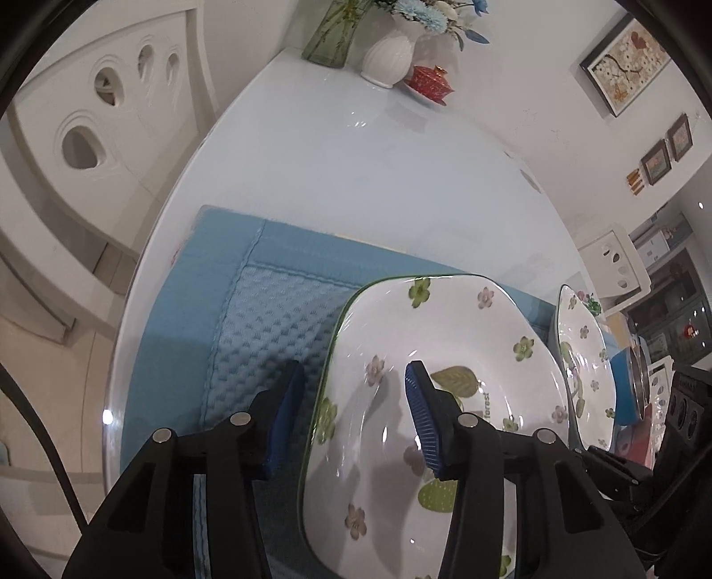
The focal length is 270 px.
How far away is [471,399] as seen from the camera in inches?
5.81

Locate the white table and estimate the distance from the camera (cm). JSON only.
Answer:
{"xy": [334, 155], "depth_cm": 22.7}

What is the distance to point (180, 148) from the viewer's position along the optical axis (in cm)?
24.2

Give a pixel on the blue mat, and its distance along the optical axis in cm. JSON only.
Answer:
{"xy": [267, 312], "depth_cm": 12.5}

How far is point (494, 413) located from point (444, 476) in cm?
11.4

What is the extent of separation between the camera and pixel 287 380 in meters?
0.098

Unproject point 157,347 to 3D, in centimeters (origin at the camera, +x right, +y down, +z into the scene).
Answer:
(-8.5, 2.2, 9.5)

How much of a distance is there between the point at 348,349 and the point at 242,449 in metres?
0.053

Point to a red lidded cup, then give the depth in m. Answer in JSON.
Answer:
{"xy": [431, 79], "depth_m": 0.421}

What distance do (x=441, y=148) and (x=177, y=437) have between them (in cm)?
44.0

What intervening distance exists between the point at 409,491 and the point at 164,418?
116 mm

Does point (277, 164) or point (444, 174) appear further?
point (444, 174)

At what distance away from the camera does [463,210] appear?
27.8cm

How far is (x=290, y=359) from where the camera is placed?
0.120 m

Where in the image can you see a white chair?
(89, 133)

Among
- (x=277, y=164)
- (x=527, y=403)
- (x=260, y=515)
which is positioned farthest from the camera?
(x=277, y=164)

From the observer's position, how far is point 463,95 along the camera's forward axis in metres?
0.525

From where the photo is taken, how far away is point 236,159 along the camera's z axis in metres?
0.178

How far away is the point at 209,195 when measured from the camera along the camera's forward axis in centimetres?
15.3

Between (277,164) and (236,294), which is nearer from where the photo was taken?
(236,294)

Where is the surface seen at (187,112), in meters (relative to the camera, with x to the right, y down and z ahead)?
(-0.207, -0.229, 0.236)
